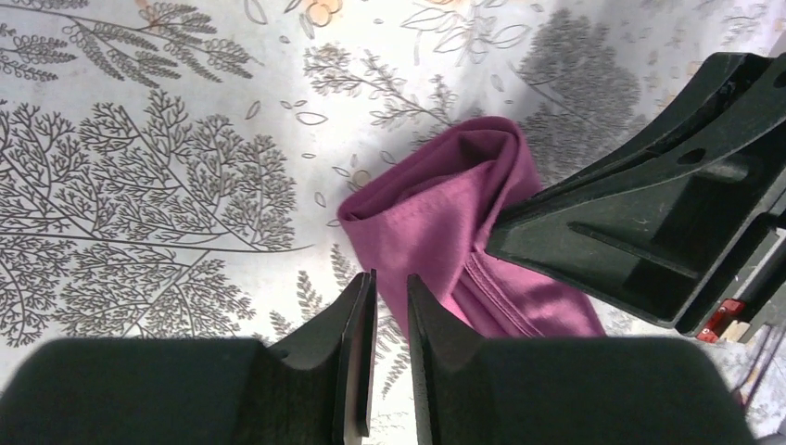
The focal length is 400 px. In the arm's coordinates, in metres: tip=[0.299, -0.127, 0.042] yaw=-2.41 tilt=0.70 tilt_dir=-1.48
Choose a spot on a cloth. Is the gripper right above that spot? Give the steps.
Cloth: at (418, 218)
Going straight down, the gripper lands at: (371, 261)
Gap right in the image ≈ 0.016 m
Gap up in the image ≈ 0.019 m
Image right, in the arm's axes = (cos(yaw), sin(yaw)) = (cos(-2.41), sin(-2.41)) = (-0.744, -0.668)
Image up, in the arm's axes = (-sin(yaw), cos(yaw)) = (0.668, -0.744)
Move = gap right * image right + gap up * image up = 0.016 * (-0.744, -0.668) + 0.019 * (0.668, -0.744) = (0.001, -0.025) m
Target = tip + move = (0.299, -0.127) + (0.001, -0.025) = (0.300, -0.152) m
Length of the move = sqrt(0.001^2 + (-0.025)^2) = 0.025 m
Lined up (within 0.02 m)? 0.025 >= 0.02, so no
